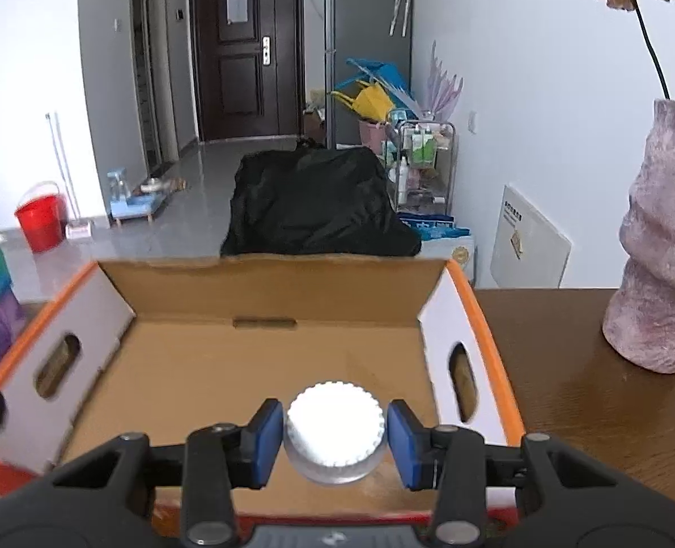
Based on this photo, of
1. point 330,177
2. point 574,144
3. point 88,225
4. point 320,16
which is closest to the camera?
point 574,144

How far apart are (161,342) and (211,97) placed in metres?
4.477

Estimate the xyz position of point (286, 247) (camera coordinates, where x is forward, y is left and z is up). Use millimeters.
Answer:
(1360, 164, 87)

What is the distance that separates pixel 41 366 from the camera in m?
0.259

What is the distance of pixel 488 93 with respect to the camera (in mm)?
1387

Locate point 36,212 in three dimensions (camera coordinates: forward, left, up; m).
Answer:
(2.140, 1.880, 0.427)

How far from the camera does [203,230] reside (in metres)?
2.389

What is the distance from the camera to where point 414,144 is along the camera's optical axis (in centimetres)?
166.5

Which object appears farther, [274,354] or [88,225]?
[88,225]

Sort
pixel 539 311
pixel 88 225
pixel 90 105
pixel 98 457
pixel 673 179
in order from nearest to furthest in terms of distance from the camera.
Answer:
1. pixel 98 457
2. pixel 673 179
3. pixel 539 311
4. pixel 90 105
5. pixel 88 225

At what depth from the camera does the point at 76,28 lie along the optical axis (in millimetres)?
1828

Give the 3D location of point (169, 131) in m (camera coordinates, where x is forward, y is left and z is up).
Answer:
(3.549, 1.548, 1.344)

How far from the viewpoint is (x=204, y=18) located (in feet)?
12.260

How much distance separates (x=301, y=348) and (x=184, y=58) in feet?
14.500

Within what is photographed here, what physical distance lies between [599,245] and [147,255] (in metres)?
2.113

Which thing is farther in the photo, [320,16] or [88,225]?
[320,16]

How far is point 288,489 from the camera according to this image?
241mm

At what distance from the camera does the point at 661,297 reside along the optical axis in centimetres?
29.7

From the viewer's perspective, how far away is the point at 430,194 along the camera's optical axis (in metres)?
1.900

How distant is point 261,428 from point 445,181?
1873mm

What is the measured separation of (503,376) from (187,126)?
4489mm

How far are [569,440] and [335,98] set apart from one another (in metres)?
2.703
